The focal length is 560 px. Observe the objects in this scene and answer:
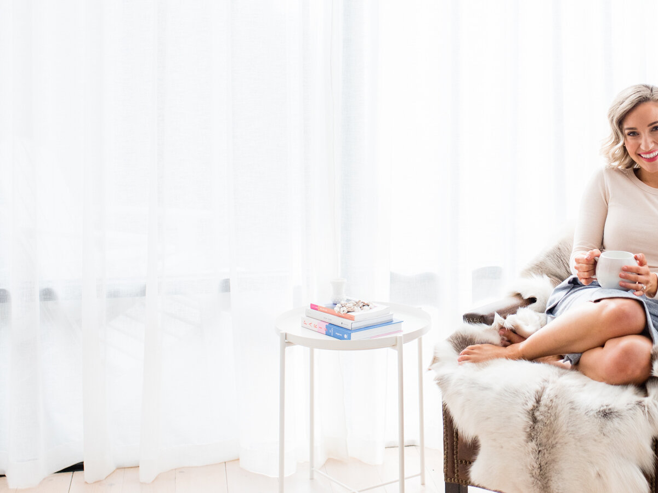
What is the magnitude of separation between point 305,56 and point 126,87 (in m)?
0.62

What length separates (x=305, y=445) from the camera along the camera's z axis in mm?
2100

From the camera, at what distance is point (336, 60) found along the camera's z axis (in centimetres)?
198

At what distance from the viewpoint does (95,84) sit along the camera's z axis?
6.08ft

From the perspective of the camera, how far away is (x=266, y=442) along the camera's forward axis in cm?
205

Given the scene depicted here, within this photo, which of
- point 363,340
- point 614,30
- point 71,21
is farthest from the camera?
point 614,30

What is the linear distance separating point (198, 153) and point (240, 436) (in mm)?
1028

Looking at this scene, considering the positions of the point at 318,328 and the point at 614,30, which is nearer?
the point at 318,328

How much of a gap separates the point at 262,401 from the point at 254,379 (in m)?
0.09

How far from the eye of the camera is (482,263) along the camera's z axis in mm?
2227

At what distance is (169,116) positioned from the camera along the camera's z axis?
1.93 meters

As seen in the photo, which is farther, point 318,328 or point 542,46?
point 542,46

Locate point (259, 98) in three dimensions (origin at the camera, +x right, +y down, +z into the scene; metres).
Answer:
(-0.24, -0.52, 1.97)

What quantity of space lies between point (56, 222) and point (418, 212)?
1.29 m

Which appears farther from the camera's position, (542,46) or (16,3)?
(542,46)

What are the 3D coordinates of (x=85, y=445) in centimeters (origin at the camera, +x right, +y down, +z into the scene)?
(-83, 68, 192)

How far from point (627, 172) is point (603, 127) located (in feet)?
1.30

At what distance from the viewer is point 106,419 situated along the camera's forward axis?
1.96 meters

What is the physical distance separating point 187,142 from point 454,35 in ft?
3.43

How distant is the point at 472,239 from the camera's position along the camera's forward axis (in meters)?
2.20

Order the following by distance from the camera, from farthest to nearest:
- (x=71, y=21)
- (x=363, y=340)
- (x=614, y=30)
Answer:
(x=614, y=30) → (x=71, y=21) → (x=363, y=340)

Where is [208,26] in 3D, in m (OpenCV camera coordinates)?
(-0.41, -0.76, 1.93)

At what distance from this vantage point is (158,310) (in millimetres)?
1962
